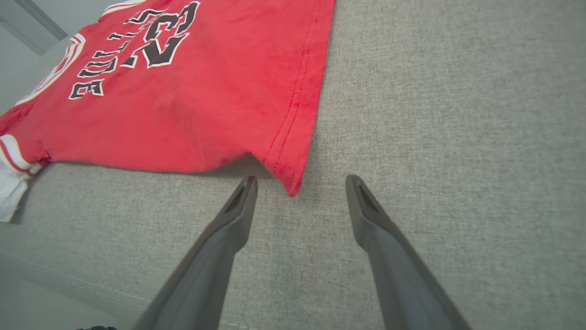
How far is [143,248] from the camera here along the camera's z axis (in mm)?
139

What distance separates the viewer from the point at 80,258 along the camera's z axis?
157 mm

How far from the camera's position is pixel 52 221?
0.590ft

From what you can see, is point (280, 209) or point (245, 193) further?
point (280, 209)

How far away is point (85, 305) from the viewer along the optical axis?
0.142 meters

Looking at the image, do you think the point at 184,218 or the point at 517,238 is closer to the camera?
the point at 517,238

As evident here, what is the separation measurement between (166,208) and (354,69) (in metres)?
0.145

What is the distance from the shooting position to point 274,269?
0.363 feet

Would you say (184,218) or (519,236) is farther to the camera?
(184,218)

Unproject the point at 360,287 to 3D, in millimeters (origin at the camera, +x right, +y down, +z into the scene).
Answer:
(30, 54, 97)

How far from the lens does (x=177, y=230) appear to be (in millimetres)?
134

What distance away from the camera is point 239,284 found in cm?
11.4

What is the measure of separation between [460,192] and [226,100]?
0.434ft

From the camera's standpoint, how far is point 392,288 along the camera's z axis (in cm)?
6.0

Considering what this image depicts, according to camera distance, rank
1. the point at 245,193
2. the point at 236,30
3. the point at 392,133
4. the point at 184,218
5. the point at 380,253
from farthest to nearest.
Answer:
the point at 236,30
the point at 184,218
the point at 392,133
the point at 245,193
the point at 380,253

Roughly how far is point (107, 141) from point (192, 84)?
9.1 centimetres

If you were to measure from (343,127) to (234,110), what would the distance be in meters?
0.064

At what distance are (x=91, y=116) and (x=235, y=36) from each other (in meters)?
0.152

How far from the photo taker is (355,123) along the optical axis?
0.399 ft

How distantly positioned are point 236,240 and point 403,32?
0.153m

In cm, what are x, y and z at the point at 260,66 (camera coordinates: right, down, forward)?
(-2.1, -6.7, 15.3)

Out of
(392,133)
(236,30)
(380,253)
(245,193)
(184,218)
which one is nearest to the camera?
(380,253)

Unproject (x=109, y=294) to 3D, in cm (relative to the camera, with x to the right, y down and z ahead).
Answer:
(-11.8, 8.4, 14.0)
